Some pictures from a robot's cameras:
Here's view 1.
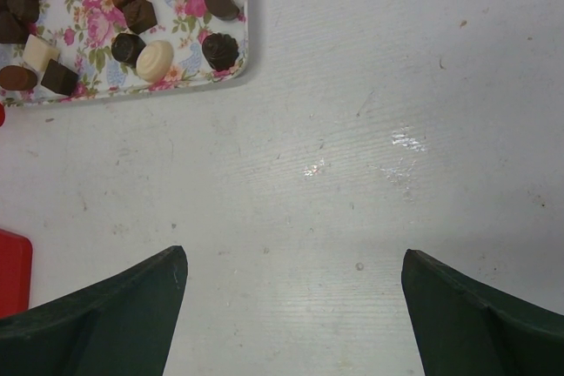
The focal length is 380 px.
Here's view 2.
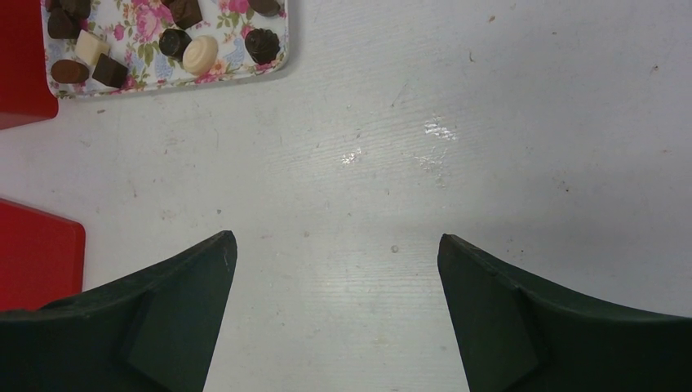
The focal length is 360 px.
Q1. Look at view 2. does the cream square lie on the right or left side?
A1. Left

